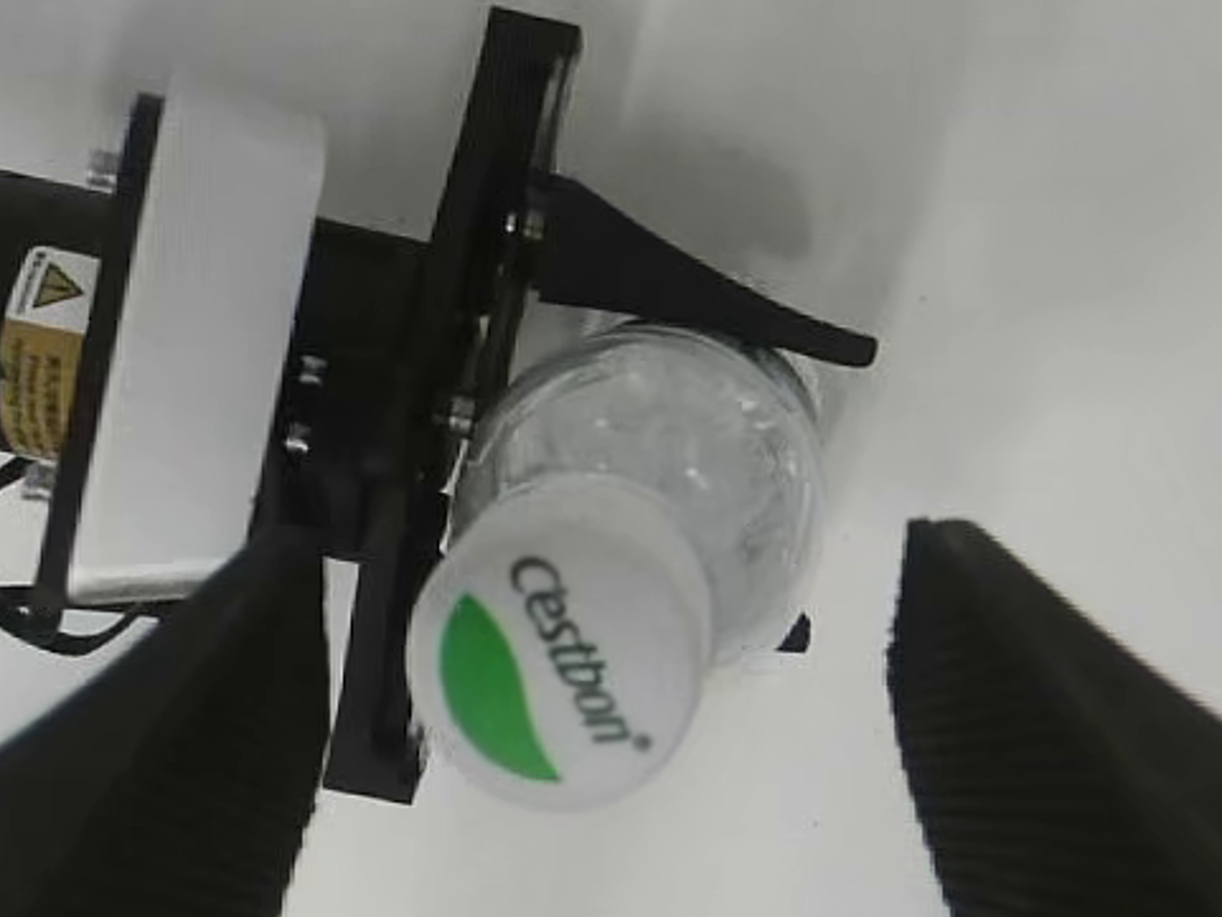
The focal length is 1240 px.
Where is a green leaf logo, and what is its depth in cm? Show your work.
Pixel: (481, 679)
Opposite edges: (455, 609), (514, 771)
Size in pixels = sqrt((514 - 455)**2 + (771 - 609)**2) = 172 px
True size ~ 1.8 cm
Distance = focal length * true size / size in pixels = 1240 * 1.8 / 172 = 13.0 cm
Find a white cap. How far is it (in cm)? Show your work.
Pixel: (560, 623)
Opposite edges: (491, 788), (641, 488)
Size in pixels = sqrt((641 - 491)**2 + (788 - 488)**2) = 335 px
True size ~ 3.5 cm
Distance = focal length * true size / size in pixels = 1240 * 3.5 / 335 = 13.0 cm
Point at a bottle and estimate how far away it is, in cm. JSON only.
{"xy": [600, 539], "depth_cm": 12.6}
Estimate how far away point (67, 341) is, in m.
0.211
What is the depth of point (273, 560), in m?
0.107
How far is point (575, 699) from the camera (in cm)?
12.6
